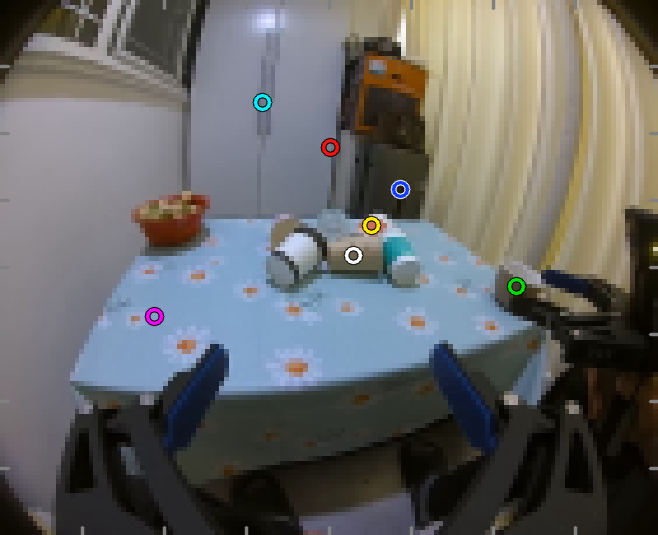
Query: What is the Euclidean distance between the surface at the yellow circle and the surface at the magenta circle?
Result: 0.422 m
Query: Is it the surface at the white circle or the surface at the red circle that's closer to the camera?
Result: the surface at the white circle
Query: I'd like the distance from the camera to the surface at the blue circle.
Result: 1.344 m
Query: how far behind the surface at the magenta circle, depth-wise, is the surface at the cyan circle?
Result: 1.030 m
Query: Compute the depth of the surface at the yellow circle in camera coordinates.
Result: 0.503 m
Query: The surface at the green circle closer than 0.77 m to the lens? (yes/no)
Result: yes
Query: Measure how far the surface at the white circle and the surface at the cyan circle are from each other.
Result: 1.484 m
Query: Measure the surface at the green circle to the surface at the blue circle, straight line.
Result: 1.113 m
